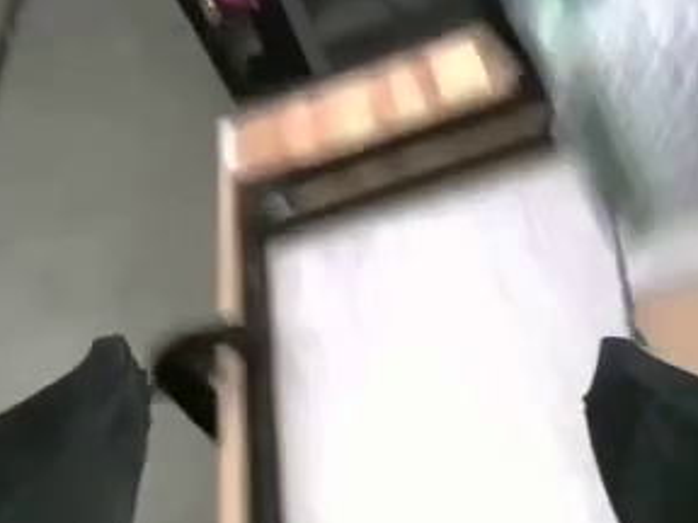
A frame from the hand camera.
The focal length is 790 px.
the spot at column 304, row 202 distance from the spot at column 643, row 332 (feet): 1.1
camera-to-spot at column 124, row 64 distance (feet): 9.8
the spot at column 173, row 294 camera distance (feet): 6.7
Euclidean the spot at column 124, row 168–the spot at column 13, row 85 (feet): 3.6
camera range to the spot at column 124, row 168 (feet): 8.2
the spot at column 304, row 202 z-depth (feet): 2.4
